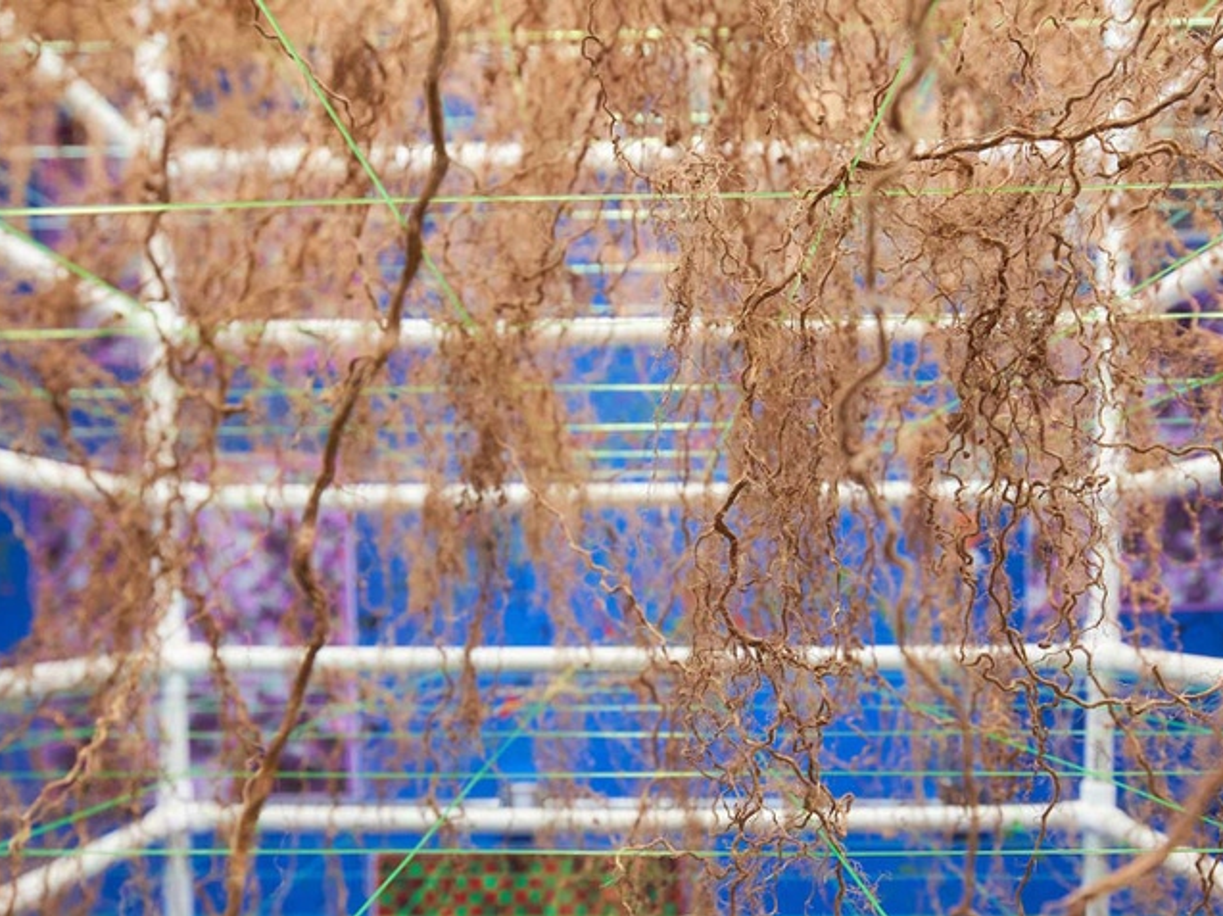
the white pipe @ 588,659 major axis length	1.45 m
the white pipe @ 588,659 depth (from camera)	1.81 m
